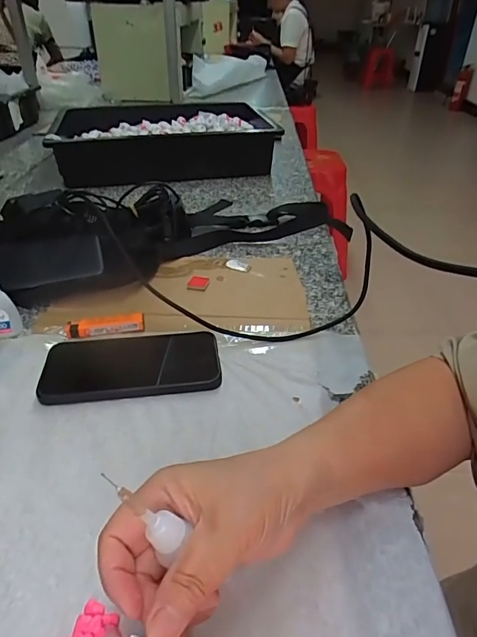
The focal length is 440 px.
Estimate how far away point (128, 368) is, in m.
0.412
